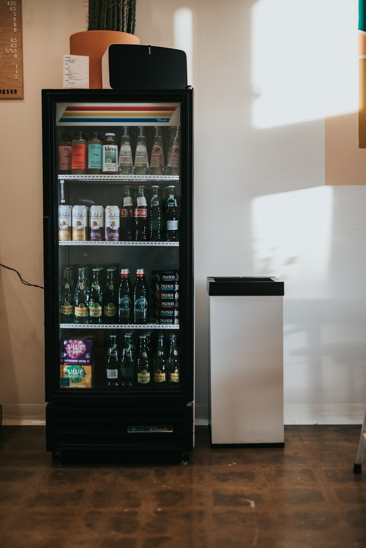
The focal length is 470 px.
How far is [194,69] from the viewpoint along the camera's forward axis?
3191 mm

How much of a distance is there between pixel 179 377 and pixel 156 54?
1.88 meters

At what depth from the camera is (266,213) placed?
3273mm

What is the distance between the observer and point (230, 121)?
127 inches

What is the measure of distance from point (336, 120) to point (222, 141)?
0.79m

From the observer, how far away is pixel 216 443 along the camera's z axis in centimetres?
289

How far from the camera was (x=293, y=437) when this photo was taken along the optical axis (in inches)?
120

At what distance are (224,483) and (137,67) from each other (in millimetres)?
2337

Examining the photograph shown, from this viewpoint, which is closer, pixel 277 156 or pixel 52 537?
pixel 52 537

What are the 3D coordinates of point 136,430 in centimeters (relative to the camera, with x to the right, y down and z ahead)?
(-26, 89, 269)

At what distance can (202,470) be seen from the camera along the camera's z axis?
2.61m

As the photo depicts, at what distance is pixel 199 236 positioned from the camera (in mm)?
3281

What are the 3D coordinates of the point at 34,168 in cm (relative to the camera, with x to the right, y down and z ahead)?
(-102, -73, 325)

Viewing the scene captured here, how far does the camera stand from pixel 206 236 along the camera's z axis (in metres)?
3.28

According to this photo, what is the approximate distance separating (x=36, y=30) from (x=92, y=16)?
551 millimetres

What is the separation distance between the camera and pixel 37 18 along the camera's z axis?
10.4ft

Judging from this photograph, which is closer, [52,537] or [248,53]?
[52,537]

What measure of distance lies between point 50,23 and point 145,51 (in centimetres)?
92

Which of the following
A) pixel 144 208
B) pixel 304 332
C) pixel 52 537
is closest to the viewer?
pixel 52 537

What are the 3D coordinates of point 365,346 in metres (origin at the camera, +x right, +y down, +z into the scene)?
(1.28, 0.51, 3.33)

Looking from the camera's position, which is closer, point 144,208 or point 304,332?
point 144,208

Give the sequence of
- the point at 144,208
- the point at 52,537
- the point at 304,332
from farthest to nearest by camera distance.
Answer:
the point at 304,332 → the point at 144,208 → the point at 52,537

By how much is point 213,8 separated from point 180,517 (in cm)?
308
